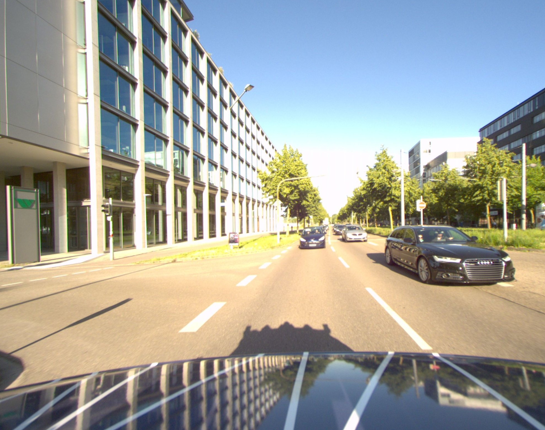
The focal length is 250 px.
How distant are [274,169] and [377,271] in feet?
74.0

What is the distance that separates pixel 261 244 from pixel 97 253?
11.3 meters

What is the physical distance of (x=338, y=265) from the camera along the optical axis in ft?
32.7

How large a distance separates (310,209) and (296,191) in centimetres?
1670

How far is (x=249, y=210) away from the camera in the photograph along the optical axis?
56922 mm

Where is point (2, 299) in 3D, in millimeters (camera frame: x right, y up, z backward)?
(-6822, -2209, -7408)

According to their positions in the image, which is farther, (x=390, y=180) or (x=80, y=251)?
(x=390, y=180)

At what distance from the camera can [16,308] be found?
254 inches

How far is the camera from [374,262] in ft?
32.7

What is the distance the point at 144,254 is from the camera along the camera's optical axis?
18.7 meters

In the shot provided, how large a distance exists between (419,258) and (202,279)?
21.9 feet

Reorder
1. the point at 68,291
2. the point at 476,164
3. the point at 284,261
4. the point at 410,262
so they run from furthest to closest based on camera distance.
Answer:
the point at 476,164, the point at 284,261, the point at 68,291, the point at 410,262

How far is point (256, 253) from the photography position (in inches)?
648

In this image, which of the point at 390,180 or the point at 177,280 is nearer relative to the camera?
the point at 177,280

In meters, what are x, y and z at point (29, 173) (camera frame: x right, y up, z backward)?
(-18.85, 3.21, -23.02)

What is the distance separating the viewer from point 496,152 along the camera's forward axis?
24922 millimetres

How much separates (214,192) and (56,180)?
62.0ft

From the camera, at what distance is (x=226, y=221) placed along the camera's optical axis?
44787mm

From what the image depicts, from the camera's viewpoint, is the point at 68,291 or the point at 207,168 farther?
the point at 207,168

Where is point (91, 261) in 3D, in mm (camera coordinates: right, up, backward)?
(-10085, -2726, -15852)

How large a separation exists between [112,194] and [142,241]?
16.5 metres

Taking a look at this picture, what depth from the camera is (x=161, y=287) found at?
7.71 meters

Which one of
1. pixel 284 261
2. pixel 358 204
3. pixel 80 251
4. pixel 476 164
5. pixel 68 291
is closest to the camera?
pixel 68 291
